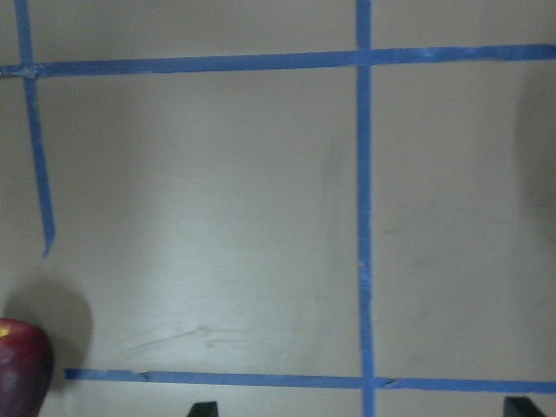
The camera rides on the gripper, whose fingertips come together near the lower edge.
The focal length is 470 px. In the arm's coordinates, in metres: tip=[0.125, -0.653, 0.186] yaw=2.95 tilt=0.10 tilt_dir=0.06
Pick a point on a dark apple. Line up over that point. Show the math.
Dark apple: at (25, 347)
Where the gripper would land: (365, 284)
Error right in the picture ≈ -0.262 m
Error up in the picture ≈ -0.046 m
Picture right, in the arm's axes = (cos(yaw), sin(yaw)) = (cos(2.95), sin(2.95)) = (-0.982, 0.190)
Picture up, in the arm's axes = (-sin(yaw), cos(yaw)) = (-0.190, -0.982)
Move = error right × picture right + error up × picture up = -0.262 × (-0.982, 0.190) + (-0.046) × (-0.190, -0.982) = (0.266, -0.005) m
Target = tip + move = (0.125, -0.653) + (0.266, -0.005) = (0.391, -0.658) m
Length of the move = √(0.266² + (-0.005)²) = 0.266 m
Lined up before the move (within 0.02 m)? 0.266 ≥ 0.02, so no
